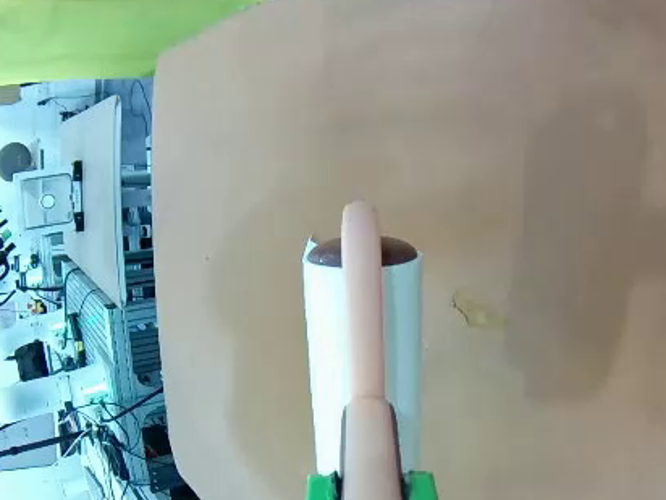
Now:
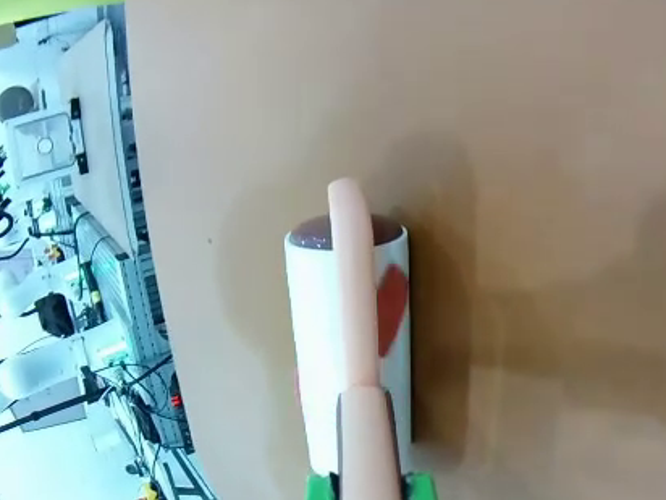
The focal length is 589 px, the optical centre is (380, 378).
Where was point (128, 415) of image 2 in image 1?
[99, 456]
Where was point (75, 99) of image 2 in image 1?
[78, 162]
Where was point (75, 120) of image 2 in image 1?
[76, 181]
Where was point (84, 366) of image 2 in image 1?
[68, 401]
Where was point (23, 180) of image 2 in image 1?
[25, 230]
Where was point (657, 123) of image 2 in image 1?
[400, 177]
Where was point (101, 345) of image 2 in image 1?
[84, 384]
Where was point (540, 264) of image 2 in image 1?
hidden
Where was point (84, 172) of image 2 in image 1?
[80, 229]
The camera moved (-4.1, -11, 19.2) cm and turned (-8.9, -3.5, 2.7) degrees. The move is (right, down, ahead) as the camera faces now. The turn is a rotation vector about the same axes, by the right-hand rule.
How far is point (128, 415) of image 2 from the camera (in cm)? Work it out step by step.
In image 1: (99, 456)
Lens distortion: too large to triangulate
Estimated depth: about 191.0 cm
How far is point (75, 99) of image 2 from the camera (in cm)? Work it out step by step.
In image 1: (78, 162)
Lens distortion: too large to triangulate
Estimated depth: about 157.3 cm
